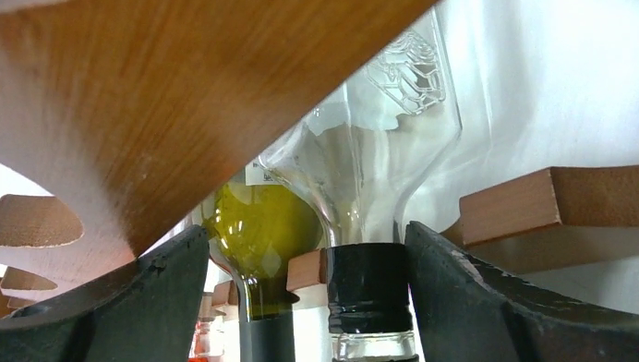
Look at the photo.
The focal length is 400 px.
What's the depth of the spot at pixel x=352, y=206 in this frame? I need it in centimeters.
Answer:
13.3 centimeters
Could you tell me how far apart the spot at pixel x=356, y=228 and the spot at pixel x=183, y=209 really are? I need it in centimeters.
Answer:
7.3 centimeters
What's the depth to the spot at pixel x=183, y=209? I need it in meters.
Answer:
0.070 meters
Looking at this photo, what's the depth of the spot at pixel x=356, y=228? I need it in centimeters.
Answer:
13.2 centimeters
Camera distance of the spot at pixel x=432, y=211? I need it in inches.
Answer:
6.9 inches
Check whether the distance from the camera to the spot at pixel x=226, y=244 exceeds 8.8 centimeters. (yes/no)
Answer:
Yes
